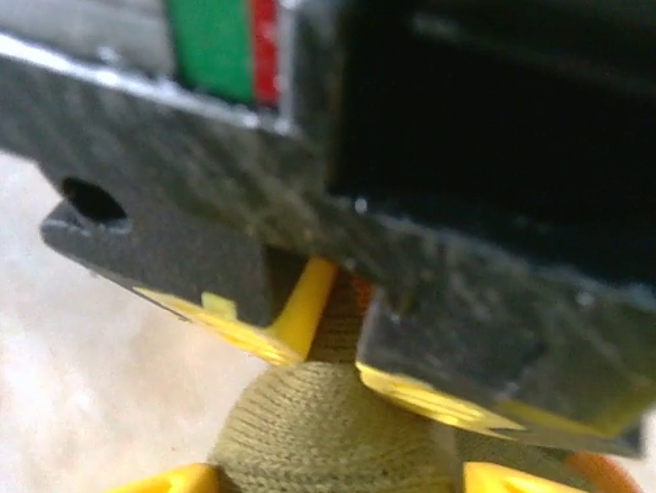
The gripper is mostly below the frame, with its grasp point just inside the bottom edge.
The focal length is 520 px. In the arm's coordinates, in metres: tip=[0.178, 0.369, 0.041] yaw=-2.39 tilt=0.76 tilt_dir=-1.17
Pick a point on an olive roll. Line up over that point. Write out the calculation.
Olive roll: pixel (337, 459)
Where the gripper would land: (340, 489)
Offset right in the image ~ -0.003 m
Offset up in the image ~ 0.006 m
Image right, in the arm's axes = (cos(yaw), sin(yaw)) = (cos(-2.39), sin(-2.39)) = (-0.731, -0.683)
Image up, in the arm's axes = (-sin(yaw), cos(yaw)) = (0.683, -0.731)
Move = offset right * image right + offset up * image up = -0.003 * (-0.731, -0.683) + 0.006 * (0.683, -0.731) = (0.006, -0.002) m
Goal = tip + move = (0.178, 0.369) + (0.006, -0.002) = (0.184, 0.367) m
Distance to move = sqrt(0.006**2 + (-0.002)**2) = 0.006 m
Lined up before moving (within 0.02 m)? 0.006 < 0.02, so yes
